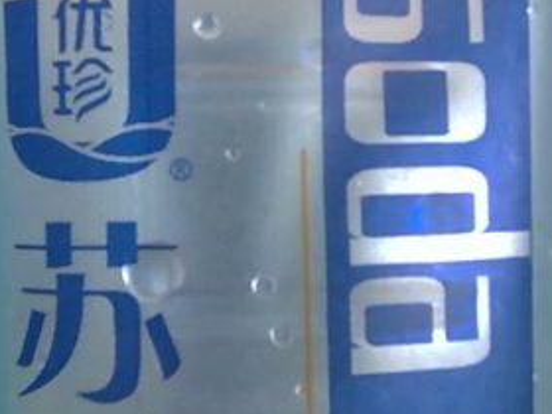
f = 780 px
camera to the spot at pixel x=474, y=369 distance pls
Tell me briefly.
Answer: Estimated at 5.6 cm.
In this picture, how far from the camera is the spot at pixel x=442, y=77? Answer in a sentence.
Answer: The spot at pixel x=442, y=77 sits about 5.5 cm away.
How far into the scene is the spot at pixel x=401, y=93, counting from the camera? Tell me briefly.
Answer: 5.5 cm or so.
